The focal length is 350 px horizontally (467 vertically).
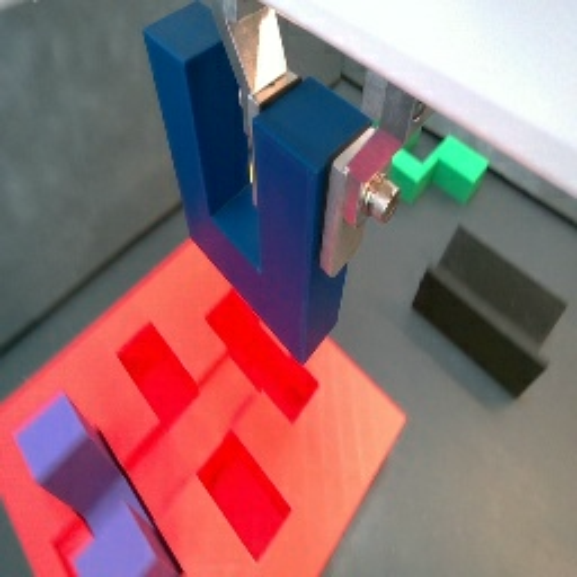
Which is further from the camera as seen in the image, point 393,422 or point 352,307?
point 352,307

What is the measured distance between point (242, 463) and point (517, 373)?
0.848 ft

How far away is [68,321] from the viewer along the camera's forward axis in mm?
367

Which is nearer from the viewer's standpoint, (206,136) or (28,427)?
(206,136)

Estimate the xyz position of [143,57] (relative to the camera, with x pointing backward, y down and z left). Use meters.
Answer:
(-0.409, -0.205, 0.162)

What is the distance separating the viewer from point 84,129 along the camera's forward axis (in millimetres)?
379

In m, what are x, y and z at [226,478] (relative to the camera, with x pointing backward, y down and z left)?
(-0.287, 0.115, 0.045)

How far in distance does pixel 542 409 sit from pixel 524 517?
3.41 inches

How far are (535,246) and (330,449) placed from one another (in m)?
0.354

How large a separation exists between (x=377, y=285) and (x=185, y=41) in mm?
297

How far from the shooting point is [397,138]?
0.110 metres

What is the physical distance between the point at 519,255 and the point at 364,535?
0.322 meters

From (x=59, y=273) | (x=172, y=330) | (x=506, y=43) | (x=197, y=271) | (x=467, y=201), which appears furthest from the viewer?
(x=467, y=201)

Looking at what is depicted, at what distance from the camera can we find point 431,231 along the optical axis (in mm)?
442

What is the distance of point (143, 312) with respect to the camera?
30.9 cm

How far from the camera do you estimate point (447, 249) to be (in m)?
0.403

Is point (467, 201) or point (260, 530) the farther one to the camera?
point (467, 201)

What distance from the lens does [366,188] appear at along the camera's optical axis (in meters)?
0.115

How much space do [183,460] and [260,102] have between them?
0.680 feet

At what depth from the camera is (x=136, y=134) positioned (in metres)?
0.409

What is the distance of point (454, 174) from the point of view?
45.9 centimetres

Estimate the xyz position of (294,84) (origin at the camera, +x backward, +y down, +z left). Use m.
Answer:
(-0.142, -0.062, -0.005)

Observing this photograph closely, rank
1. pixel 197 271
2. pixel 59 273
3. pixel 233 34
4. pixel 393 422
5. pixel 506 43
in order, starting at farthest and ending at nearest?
pixel 59 273
pixel 197 271
pixel 393 422
pixel 233 34
pixel 506 43
